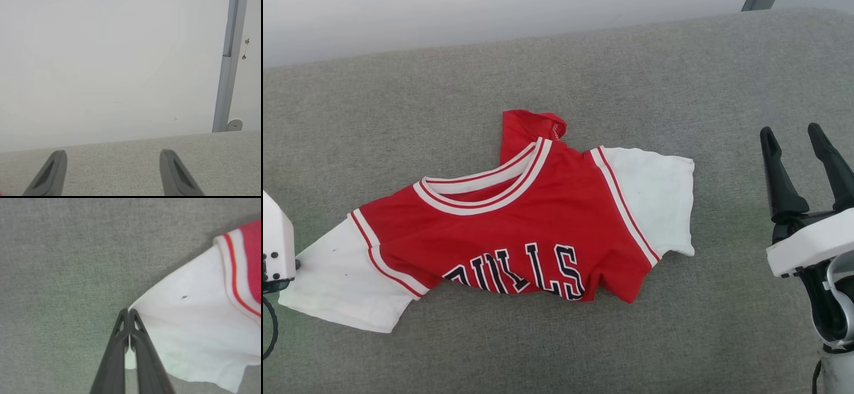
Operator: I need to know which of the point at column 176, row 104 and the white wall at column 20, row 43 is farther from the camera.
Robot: the point at column 176, row 104
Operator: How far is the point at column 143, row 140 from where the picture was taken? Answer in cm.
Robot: 44.7 centimeters
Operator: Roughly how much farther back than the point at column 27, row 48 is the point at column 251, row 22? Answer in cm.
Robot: 9.5 centimeters
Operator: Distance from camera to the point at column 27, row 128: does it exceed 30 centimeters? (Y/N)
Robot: Y
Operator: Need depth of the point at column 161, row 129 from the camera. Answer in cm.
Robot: 62.5 centimeters
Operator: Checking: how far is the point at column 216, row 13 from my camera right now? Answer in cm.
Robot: 51.4 centimeters
